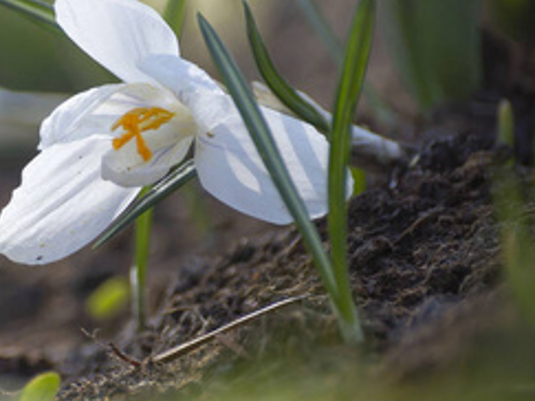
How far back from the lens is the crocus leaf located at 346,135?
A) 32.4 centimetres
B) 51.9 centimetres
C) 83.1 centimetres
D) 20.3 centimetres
D
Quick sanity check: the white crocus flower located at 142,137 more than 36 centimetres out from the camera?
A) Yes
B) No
B
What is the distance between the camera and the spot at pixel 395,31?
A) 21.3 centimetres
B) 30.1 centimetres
B
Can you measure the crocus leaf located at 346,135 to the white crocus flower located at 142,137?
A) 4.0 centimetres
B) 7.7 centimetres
A
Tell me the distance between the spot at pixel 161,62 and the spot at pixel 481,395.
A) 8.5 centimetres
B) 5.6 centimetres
A
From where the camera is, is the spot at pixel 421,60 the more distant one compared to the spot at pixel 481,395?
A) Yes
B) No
A
